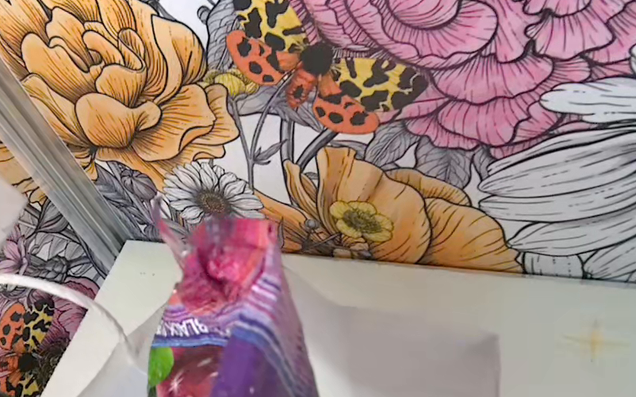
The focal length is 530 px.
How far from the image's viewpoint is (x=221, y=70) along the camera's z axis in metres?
0.448

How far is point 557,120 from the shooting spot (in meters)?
0.411

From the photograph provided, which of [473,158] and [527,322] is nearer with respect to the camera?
[473,158]

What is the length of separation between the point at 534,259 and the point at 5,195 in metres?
0.443

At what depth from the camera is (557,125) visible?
0.414 metres

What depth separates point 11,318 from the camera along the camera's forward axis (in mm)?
546

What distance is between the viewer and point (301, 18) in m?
0.400

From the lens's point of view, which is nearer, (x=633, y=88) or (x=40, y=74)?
(x=633, y=88)

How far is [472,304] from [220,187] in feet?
0.849

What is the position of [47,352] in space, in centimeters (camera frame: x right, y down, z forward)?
(-33.5, 17.8, 59.3)

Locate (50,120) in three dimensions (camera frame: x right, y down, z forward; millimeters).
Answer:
(-295, -82, 553)

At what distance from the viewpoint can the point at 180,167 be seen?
551mm

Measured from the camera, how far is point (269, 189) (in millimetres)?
541

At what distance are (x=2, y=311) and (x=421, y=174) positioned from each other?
45.9cm

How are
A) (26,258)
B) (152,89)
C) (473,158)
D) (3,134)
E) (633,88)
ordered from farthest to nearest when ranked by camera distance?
1. (26,258)
2. (3,134)
3. (152,89)
4. (473,158)
5. (633,88)

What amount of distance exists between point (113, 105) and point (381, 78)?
0.858 feet

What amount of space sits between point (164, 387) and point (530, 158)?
0.376 m

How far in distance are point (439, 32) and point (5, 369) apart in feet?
1.755

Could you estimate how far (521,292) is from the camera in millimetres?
509

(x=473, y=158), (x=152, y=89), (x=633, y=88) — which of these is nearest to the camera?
(x=633, y=88)

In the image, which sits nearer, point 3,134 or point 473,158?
point 473,158

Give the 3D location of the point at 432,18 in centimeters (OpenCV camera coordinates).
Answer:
(6.5, -10.2, 38.0)

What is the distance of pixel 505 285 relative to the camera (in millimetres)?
515
